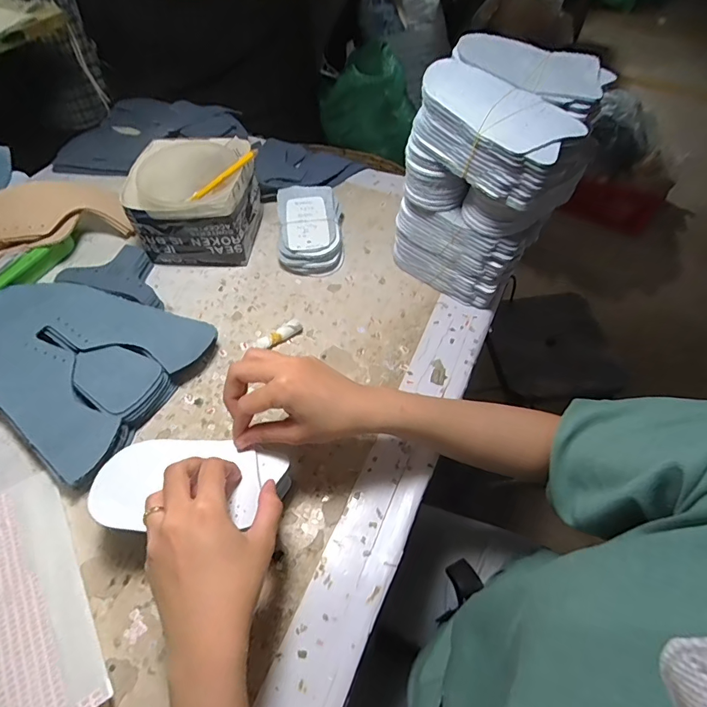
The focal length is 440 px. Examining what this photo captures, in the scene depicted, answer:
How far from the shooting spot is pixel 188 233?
0.524m

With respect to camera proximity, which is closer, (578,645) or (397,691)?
(578,645)

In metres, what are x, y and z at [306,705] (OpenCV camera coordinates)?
(-0.035, 0.258, 0.320)

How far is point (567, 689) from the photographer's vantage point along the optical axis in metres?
0.226

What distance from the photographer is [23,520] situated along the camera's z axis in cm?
38.3

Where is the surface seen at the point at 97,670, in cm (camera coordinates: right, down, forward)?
(-18.7, 23.2, 31.9)

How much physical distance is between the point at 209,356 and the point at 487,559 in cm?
41.3

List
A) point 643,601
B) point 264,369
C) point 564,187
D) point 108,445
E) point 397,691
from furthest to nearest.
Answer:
point 397,691 > point 564,187 > point 108,445 > point 264,369 > point 643,601

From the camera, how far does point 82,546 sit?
375 mm

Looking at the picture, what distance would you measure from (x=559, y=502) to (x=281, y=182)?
1.867ft

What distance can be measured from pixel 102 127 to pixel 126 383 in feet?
1.860

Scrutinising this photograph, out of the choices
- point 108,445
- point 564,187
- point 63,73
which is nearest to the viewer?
point 108,445

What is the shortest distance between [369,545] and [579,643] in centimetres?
18.2

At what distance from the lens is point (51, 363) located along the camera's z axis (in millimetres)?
448

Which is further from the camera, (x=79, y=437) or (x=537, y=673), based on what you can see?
(x=79, y=437)

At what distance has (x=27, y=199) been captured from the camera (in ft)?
1.796

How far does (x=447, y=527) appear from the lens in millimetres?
570

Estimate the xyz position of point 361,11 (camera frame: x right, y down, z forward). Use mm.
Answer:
(37, -1481, 1888)

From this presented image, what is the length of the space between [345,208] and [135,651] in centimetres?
55.3

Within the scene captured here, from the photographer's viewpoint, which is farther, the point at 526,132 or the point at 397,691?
the point at 397,691

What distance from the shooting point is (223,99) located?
5.874ft

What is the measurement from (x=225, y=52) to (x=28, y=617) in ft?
6.104

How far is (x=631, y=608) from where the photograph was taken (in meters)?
0.222
